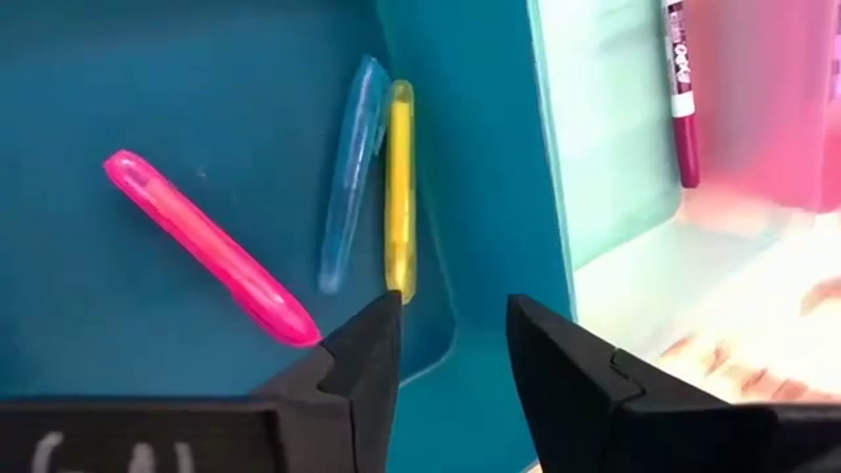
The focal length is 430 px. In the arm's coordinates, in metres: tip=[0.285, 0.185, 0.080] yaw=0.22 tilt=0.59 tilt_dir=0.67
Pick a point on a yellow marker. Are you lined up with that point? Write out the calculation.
Yellow marker: pixel (401, 263)
Where the gripper would land: (354, 271)
Gap right in the image: about 0.016 m
Gap up in the image: about 0.004 m
Image right, in the arm's axes = (cos(yaw), sin(yaw)) = (cos(0.22), sin(0.22)) = (0.976, 0.218)
Image up, in the arm's axes = (-sin(yaw), cos(yaw)) = (-0.218, 0.976)
Move = gap right * image right + gap up * image up = 0.016 * (0.976, 0.218) + 0.004 * (-0.218, 0.976) = (0.015, 0.007) m
Goal = tip + move = (0.285, 0.185) + (0.015, 0.007) = (0.300, 0.192) m
Distance to move = sqrt(0.015^2 + 0.007^2) = 0.017 m
Lined up (within 0.02 m)? 0.017 < 0.02, so yes
